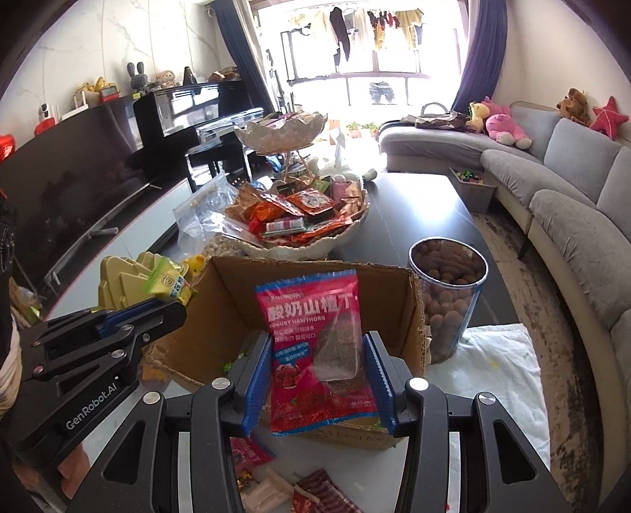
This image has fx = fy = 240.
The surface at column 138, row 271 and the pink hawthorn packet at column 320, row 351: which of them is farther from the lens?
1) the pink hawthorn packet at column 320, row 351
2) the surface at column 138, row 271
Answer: 2) the surface at column 138, row 271
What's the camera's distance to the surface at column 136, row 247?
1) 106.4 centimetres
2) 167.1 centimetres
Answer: 1) 106.4 centimetres
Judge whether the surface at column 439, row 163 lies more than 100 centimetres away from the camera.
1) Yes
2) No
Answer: 1) Yes
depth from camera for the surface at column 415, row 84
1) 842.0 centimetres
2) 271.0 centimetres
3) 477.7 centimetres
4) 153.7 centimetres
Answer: 2) 271.0 centimetres
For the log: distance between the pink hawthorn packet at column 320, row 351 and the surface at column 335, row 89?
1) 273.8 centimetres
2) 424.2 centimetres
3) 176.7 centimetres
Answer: 2) 424.2 centimetres
